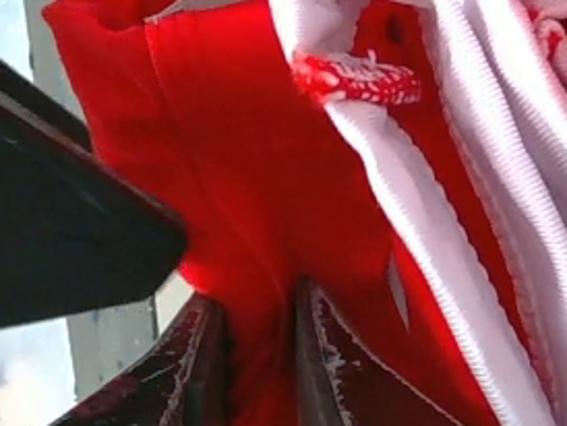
Say the depth of point (481,412). Report lengths in cm. Roughly is fine.
=> 12 cm
Which one's nearer, point (46,265) or point (278,352)?
=> point (46,265)
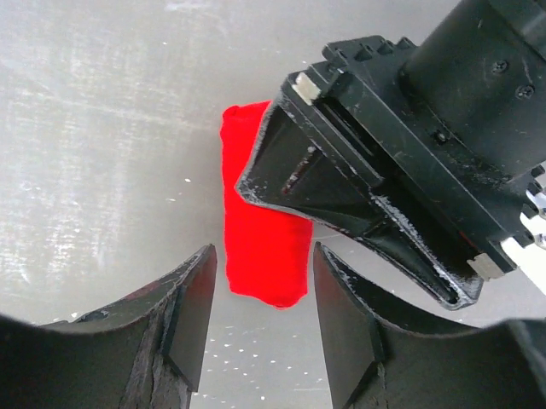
Say the depth of point (164,131). Report lengths in cm. Roughly is fine.
=> 21 cm
Which one's nearer, point (359,221) or point (492,297)?
=> point (359,221)
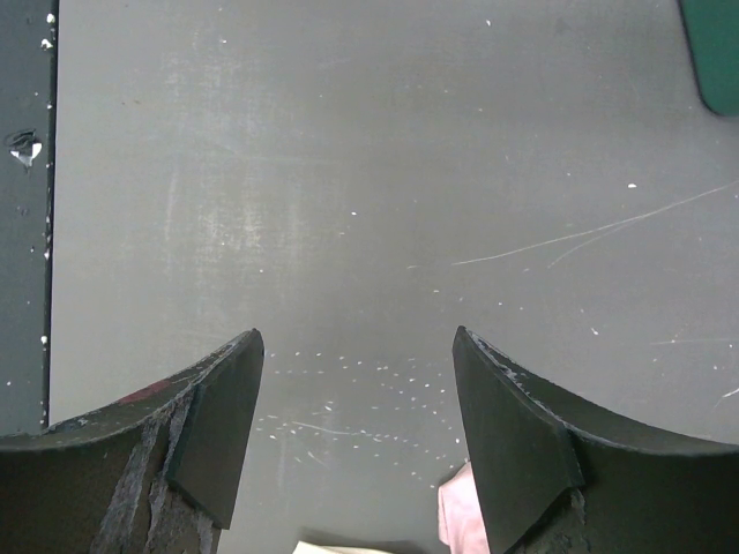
Say the depth of point (646,169). Report lengths in cm. Roughly is fine.
=> 34 cm
Which one's nearer, point (542,130) or point (53,371)?
=> point (53,371)
